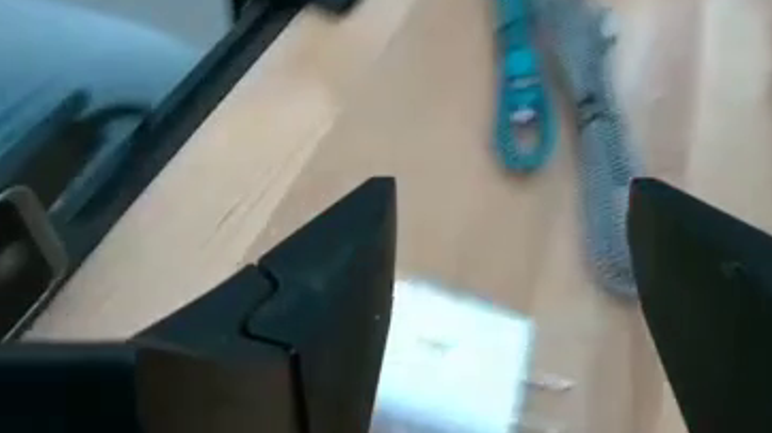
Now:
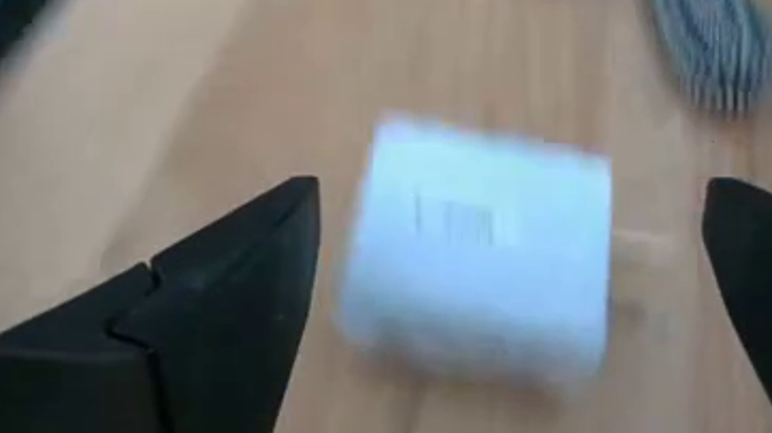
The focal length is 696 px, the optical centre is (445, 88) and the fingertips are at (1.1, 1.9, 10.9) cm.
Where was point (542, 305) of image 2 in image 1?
[473, 408]
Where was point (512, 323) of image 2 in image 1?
[455, 421]
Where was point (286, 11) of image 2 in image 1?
[327, 182]
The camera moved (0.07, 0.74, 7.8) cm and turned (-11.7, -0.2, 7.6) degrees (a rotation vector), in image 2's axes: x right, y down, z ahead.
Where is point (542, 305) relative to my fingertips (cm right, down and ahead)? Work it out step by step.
Match in image 1: (473, 408)
Lens distortion: small
With the camera's turn undone = (473, 408) rotated by (11.7, 0.2, -7.6) degrees = (504, 243)
Disparity in y = 243 - 305 = -62 px
Pixels from centre = 243 - 88 = 155 px
Depth = (focal length * move down - pixels from centre * move ahead) / disparity = (696 * 0.74 - 155 * 7.8) / (-62) = (515.04 - 1209) / (-62) = -693.96 / (-62) = 11.2 cm
Right of the camera = (x - centre x) * depth / focal length = (542 - 445) * 11.2 / 696 = 1.6 cm
Down from the camera = (y - centre y) * depth / focal length = (305 - 88) * 11.2 / 696 = 3.5 cm
From the fingertips = (right, down, depth) - fingertips = (1.6, 3.5, 11.2) - (1.1, 1.9, 10.9) = (0.5, 1.6, 0.3) cm
Between the fingers? maybe
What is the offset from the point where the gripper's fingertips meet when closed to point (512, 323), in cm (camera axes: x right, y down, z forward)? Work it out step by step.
Match in image 1: (455, 421)
Lens distortion: small
With the camera's turn undone = (455, 421) rotated by (11.7, 0.2, -7.6) degrees = (489, 256)
Disparity in y = 256 - 323 = -67 px
Pixels from centre = 256 - 88 = 168 px
Depth = (focal length * move down - pixels from centre * move ahead) / disparity = (696 * 0.74 - 168 * 7.8) / (-67) = (515.04 - 1310.4) / (-67) = -795.36 / (-67) = 11.9 cm
Right of the camera = (x - centre x) * depth / focal length = (512 - 445) * 11.9 / 696 = 1.1 cm
Down from the camera = (y - centre y) * depth / focal length = (323 - 88) * 11.9 / 696 = 4.0 cm
From the fingertips = (right, down, depth) - fingertips = (1.1, 4.0, 11.9) - (1.1, 1.9, 10.9) = (0.0, 2.1, 1.0) cm
Between the fingers? no
